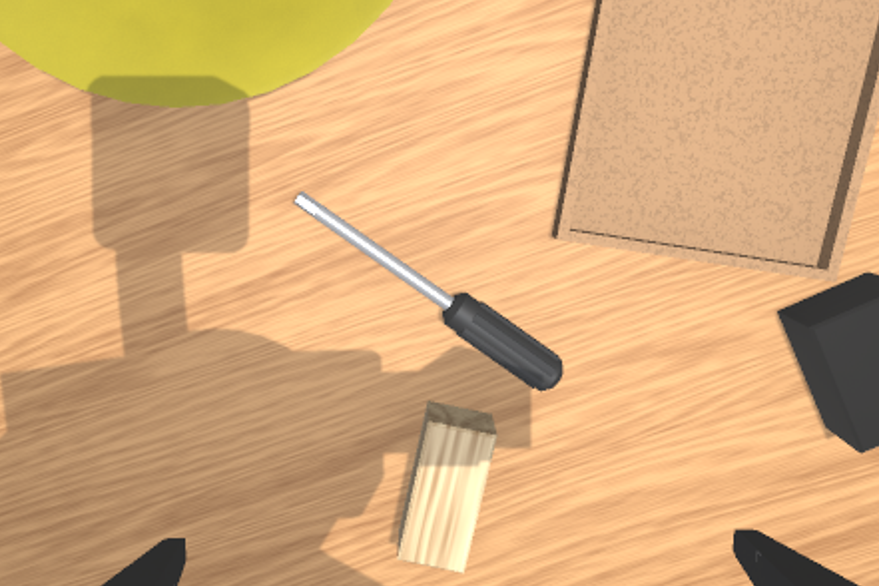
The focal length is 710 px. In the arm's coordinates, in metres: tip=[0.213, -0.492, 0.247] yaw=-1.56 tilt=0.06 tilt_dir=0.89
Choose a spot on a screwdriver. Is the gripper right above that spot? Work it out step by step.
Screwdriver: at (459, 309)
Where the gripper would land: (432, 272)
Offset right in the picture ≈ 0.010 m
Offset up in the picture ≈ -0.011 m
Picture right, in the arm's axes = (cos(yaw), sin(yaw)) = (cos(-1.56), sin(-1.56)) = (0.011, -1.000)
Picture up, in the arm's axes = (-sin(yaw), cos(yaw)) = (1.000, 0.011)
Move = offset right × picture right + offset up × picture up = 0.010 × (0.011, -1.000) + (-0.011) × (1.000, 0.011) = (-0.011, -0.010) m
Goal = tip + move = (0.213, -0.492) + (-0.011, -0.010) = (0.202, -0.502) m
Length of the move = √((-0.011)² + (-0.010)²) = 0.015 m
Lined up (within 0.02 m)? 0.015 < 0.02, so yes
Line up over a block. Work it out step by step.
Block: at (447, 487)
Where the gripper would land: (432, 272)
Offset right in the picture ≈ 0.004 m
Offset up in the picture ≈ -0.084 m
Picture right, in the arm's axes = (cos(yaw), sin(yaw)) = (cos(-1.56), sin(-1.56)) = (0.011, -1.000)
Picture up, in the arm's axes = (-sin(yaw), cos(yaw)) = (1.000, 0.011)
Move = offset right × picture right + offset up × picture up = 0.004 × (0.011, -1.000) + (-0.084) × (1.000, 0.011) = (-0.084, -0.005) m
Goal = tip + move = (0.213, -0.492) + (-0.084, -0.005) = (0.129, -0.497) m
Length of the move = √((-0.084)² + (-0.005)²) = 0.084 m
Lined up before moving (within 0.02 m)? 0.084 ≥ 0.02, so no
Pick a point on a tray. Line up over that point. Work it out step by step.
Tray: at (740, 68)
Where the gripper would land: (432, 272)
Offset right in the picture ≈ 0.122 m
Offset up in the picture ≈ 0.083 m
Picture right, in the arm's axes = (cos(yaw), sin(yaw)) = (cos(-1.56), sin(-1.56)) = (0.011, -1.000)
Picture up, in the arm's axes = (-sin(yaw), cos(yaw)) = (1.000, 0.011)
Move = offset right × picture right + offset up × picture up = 0.122 × (0.011, -1.000) + 0.083 × (1.000, 0.011) = (0.084, -0.121) m
Goal = tip + move = (0.213, -0.492) + (0.084, -0.121) = (0.297, -0.613) m
Length of the move = √(0.084² + (-0.121)²) = 0.147 m
Lined up before moving (within 0.02 m)? 0.147 ≥ 0.02, so no
